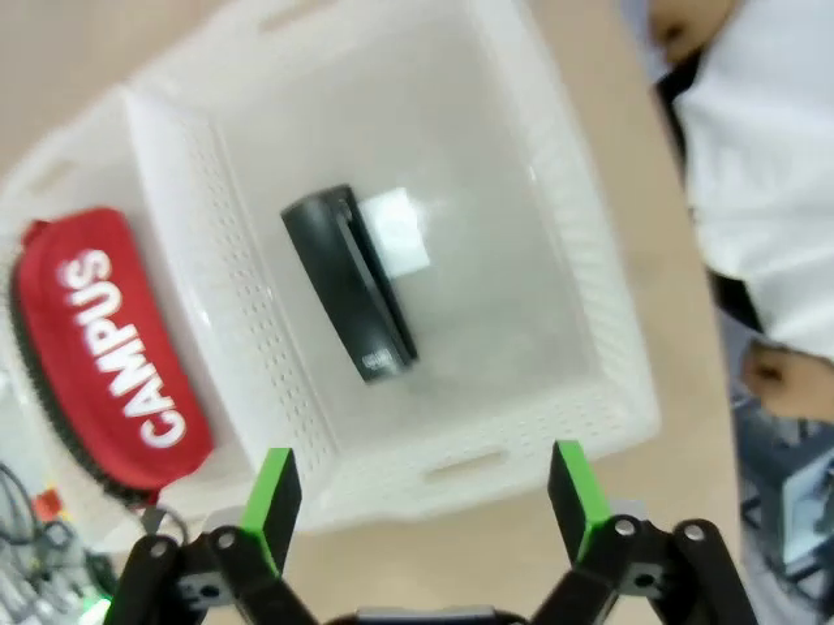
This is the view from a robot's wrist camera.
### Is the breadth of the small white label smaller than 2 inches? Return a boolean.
true

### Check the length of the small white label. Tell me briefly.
That's around 2.1 inches.

